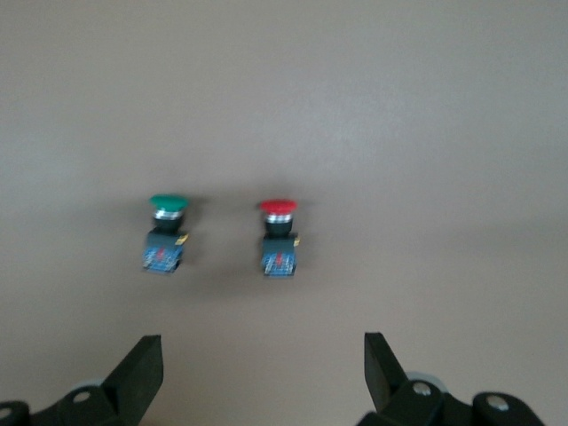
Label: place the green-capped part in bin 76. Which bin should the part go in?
It should go in bin 76.
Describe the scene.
Two push-button switches, one with a green cap and one with a red cap, lie side by side on a plain light grey surface. Each has a dark body with a blue part at the bottom. Two black gripper fingers are visible at the lower edge of the photo.
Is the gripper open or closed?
Open
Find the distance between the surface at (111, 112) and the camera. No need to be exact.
36 centimetres.
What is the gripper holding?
The gripper isn't holding anything.
